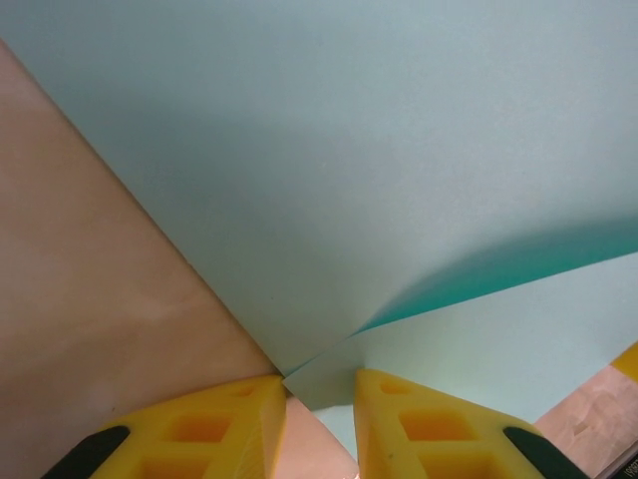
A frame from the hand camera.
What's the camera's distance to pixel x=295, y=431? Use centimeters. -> 9.9 centimeters
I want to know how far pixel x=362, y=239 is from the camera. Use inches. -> 3.4 inches
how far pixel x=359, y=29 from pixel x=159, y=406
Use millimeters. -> 76 millimeters
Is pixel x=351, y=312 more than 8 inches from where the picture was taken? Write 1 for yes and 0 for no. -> 0
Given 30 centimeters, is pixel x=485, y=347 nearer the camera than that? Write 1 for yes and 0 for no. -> 1
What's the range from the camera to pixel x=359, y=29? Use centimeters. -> 6.8 centimeters
